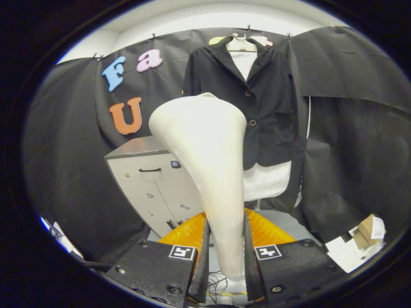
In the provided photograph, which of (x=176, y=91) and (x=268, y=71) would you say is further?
(x=176, y=91)

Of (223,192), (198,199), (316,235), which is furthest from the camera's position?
(316,235)

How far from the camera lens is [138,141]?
0.74 m

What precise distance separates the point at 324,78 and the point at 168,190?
119.4cm

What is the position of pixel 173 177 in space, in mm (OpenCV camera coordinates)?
(-138, 111, 577)

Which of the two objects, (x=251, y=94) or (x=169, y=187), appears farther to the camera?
(x=169, y=187)

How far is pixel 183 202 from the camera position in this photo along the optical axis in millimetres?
653

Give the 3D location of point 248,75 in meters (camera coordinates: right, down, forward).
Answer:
(0.145, -0.339, 0.414)

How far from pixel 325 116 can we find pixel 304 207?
1.00 m

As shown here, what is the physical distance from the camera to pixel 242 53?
393 mm

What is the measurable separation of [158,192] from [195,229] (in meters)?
0.58

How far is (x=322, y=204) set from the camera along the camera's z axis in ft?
2.48

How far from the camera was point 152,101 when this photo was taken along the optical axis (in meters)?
0.85

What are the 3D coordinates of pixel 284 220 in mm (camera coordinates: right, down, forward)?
(800, 826, 1111)

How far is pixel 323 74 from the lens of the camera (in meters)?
0.47

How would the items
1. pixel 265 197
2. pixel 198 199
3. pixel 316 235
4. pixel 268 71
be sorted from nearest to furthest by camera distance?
1. pixel 268 71
2. pixel 265 197
3. pixel 198 199
4. pixel 316 235

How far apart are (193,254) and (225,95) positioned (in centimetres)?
49.5

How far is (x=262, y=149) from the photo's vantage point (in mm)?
490

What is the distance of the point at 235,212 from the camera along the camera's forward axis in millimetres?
109

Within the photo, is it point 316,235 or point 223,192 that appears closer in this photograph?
point 223,192

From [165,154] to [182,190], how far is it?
208mm

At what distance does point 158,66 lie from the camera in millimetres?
738

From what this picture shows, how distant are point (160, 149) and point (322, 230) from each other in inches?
56.76
